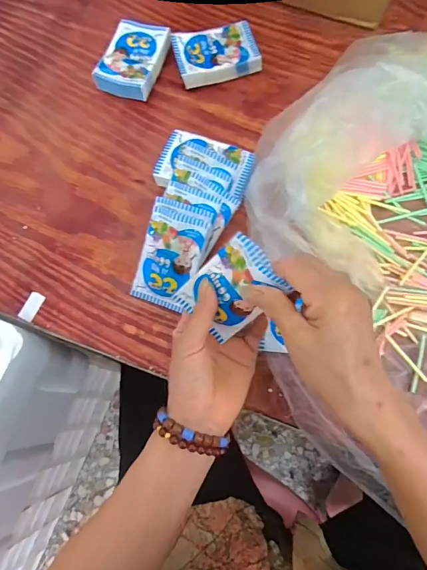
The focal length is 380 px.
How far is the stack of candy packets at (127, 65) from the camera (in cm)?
51.1
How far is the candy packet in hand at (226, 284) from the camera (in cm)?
32.5
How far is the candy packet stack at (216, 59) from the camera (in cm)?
51.2
